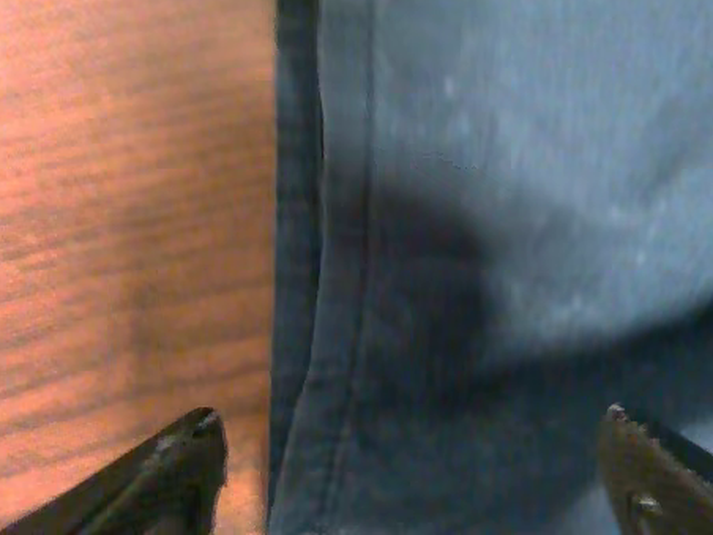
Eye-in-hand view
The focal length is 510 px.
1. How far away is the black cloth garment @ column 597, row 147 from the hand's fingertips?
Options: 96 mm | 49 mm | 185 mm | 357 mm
96 mm
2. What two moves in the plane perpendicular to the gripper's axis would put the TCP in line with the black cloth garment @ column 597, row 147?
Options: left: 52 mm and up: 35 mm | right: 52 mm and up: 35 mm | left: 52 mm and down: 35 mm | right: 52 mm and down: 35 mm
right: 52 mm and up: 35 mm
